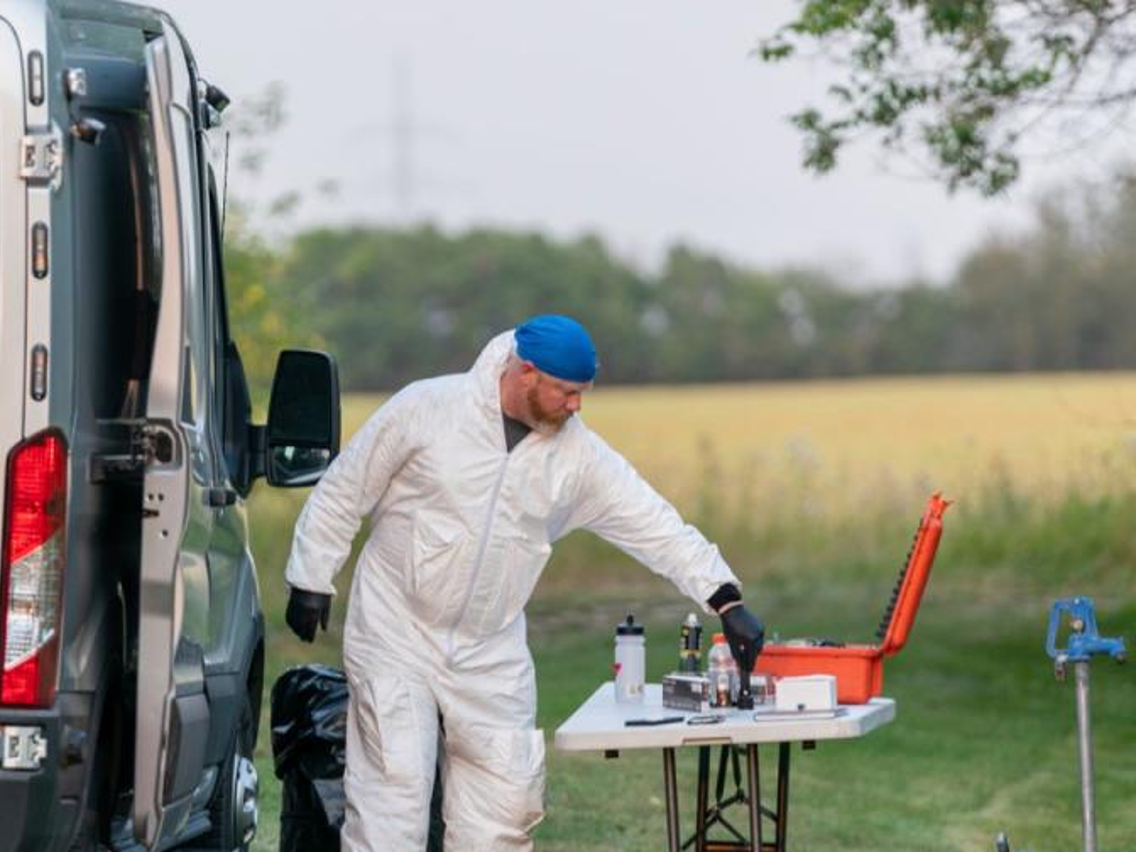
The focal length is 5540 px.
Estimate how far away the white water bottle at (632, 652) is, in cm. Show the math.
Endpoints: (629, 613), (629, 703)
Actual span ≈ 26.4 cm
Span in pixels = 703 − 613 = 90 px
Depth = focal length × actual span / span in pixels = 5540 × 26.4 / 90 = 1625.1 cm
